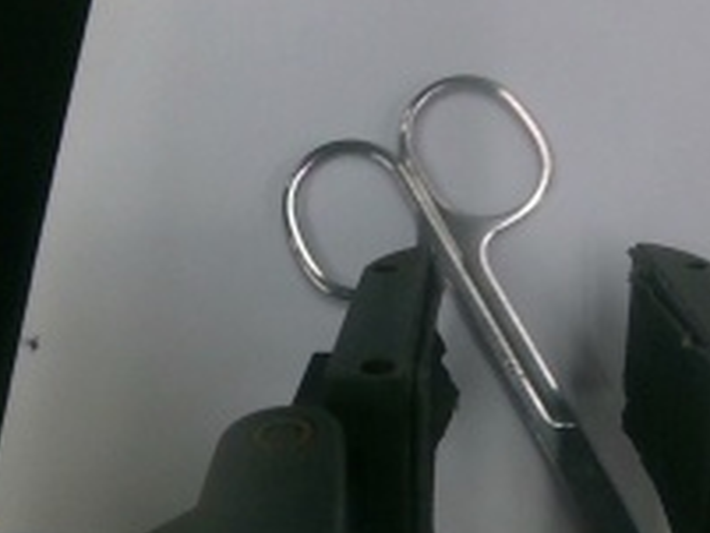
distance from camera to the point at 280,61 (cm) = 13
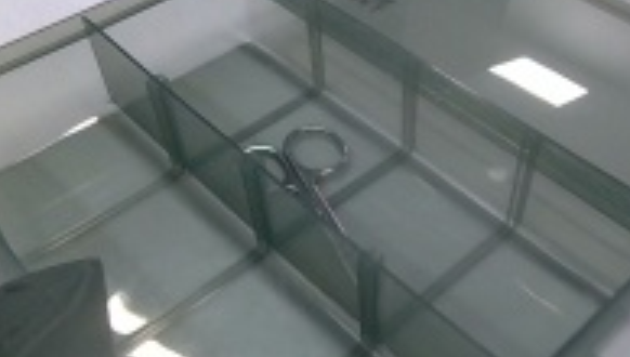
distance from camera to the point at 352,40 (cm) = 25
